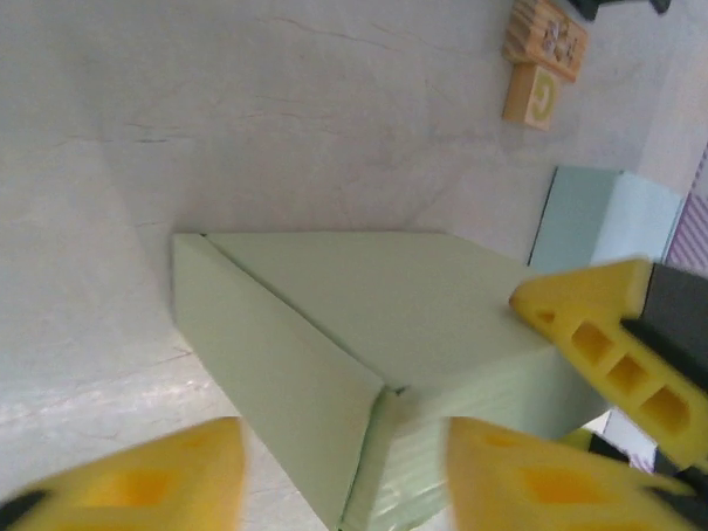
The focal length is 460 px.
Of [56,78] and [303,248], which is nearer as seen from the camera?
[56,78]

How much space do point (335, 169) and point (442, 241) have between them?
0.07 m

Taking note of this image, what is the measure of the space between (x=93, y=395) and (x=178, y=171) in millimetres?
84

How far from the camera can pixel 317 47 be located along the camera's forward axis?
0.574ft

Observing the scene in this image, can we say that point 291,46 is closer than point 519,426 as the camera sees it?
No

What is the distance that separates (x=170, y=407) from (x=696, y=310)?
0.582 ft

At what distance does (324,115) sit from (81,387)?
135 millimetres

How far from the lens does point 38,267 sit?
0.14 metres

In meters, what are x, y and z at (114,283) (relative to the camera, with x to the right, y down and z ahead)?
(-0.080, 0.006, 0.151)

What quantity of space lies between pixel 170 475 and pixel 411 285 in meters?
0.10

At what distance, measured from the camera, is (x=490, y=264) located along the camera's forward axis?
0.662 ft

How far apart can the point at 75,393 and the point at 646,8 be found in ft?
1.40

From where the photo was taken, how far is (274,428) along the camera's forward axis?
0.12 metres

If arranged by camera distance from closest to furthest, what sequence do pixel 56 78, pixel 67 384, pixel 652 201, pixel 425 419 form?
pixel 425 419, pixel 56 78, pixel 67 384, pixel 652 201

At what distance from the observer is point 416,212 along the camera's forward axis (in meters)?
0.24

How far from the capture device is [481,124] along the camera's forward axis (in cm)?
25.3

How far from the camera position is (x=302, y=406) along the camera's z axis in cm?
10.6

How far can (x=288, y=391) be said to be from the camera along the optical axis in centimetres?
11.1

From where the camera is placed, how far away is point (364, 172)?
0.21 meters

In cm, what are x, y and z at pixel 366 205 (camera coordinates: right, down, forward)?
(0.6, -2.8, 21.5)

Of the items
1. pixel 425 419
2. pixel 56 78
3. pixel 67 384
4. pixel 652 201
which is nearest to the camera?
pixel 425 419

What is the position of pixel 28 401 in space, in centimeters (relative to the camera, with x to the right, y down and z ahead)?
(-10.5, 4.4, 14.3)
